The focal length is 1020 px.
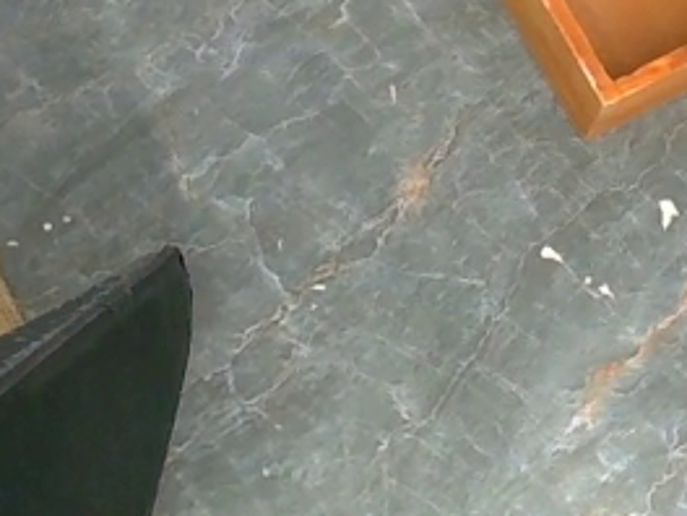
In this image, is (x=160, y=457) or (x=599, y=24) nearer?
(x=160, y=457)

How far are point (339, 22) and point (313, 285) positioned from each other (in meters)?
0.102

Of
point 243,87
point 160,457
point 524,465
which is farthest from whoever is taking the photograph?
point 243,87

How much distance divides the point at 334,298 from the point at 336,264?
0.012 metres

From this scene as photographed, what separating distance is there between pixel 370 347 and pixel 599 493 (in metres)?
0.096

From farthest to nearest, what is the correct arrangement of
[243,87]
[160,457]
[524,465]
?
1. [243,87]
2. [524,465]
3. [160,457]

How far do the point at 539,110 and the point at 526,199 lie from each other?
0.115ft

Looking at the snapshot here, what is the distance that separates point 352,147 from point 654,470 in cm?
16.1

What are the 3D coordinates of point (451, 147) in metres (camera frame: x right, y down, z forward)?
(0.041, -0.042, 0.381)

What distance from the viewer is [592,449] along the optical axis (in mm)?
360

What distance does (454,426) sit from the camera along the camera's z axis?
36.6cm

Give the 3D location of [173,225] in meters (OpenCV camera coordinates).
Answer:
(-0.061, -0.013, 0.385)

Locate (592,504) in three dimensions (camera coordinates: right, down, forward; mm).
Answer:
(88, 87, 358)

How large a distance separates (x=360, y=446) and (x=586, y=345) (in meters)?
0.089

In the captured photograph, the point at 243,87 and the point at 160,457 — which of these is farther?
the point at 243,87

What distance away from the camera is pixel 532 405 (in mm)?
364

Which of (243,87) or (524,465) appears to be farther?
(243,87)

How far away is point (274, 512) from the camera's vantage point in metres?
0.367

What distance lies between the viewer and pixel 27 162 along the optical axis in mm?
393

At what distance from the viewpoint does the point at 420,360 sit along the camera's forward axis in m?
0.370

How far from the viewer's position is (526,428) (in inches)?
14.30

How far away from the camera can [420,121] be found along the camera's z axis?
15.11 inches

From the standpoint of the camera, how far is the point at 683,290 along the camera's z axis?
0.366m
